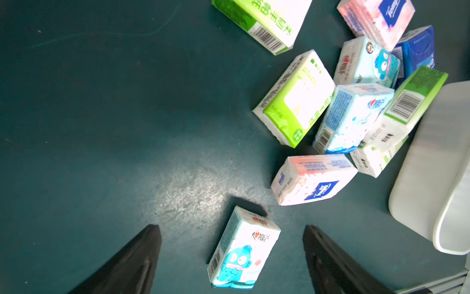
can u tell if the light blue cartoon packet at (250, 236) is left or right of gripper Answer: I'd say right.
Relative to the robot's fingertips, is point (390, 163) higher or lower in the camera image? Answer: Point (390, 163) is higher in the camera image.
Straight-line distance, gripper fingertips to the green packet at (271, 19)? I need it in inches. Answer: It's 5.9 in.
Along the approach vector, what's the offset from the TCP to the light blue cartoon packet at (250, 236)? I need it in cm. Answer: About 4.4 cm along the axis.
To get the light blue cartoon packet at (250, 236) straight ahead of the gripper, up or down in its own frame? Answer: Shift down.
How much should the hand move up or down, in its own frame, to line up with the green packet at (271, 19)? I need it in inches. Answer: It's 4.4 in up.
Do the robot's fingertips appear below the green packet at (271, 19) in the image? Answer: Yes.
